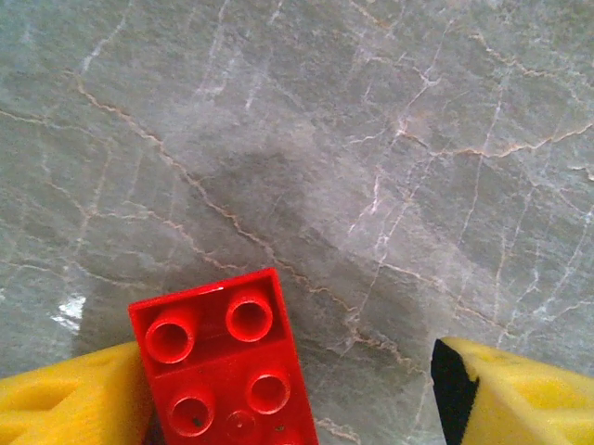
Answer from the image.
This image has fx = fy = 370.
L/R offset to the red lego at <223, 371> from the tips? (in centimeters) Left 1.5 cm.
